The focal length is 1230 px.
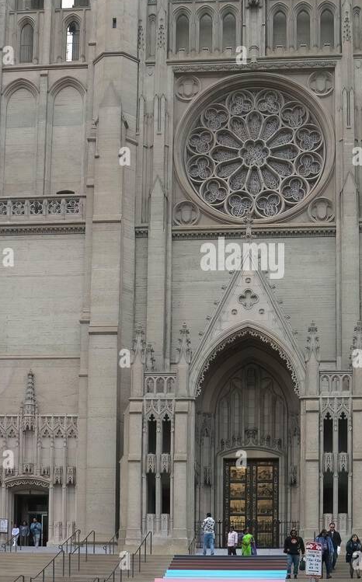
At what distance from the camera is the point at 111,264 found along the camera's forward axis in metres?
42.1

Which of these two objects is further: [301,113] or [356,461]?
[301,113]

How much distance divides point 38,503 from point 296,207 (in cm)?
1370

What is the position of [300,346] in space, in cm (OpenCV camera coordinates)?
(385, 181, 3945)

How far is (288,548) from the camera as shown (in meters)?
31.5

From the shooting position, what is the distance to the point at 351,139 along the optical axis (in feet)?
141

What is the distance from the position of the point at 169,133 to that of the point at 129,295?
20.5 ft

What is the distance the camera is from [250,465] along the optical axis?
42.3m

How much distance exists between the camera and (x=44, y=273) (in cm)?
4361

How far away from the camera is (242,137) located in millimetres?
44803

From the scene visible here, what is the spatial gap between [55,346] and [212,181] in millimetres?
8162

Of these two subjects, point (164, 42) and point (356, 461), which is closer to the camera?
point (356, 461)

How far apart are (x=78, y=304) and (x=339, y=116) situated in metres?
11.4

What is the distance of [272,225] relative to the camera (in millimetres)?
42745

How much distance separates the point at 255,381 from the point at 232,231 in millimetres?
5319

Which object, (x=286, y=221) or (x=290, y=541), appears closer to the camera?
(x=290, y=541)

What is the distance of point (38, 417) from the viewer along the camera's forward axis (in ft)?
139

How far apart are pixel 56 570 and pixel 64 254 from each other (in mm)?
13256

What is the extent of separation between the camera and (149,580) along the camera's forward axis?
31.7 meters

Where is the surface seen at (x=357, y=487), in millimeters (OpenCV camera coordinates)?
(5371, 5978, 37073)

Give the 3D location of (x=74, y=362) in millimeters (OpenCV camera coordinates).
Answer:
(-3660, 2471, 42636)
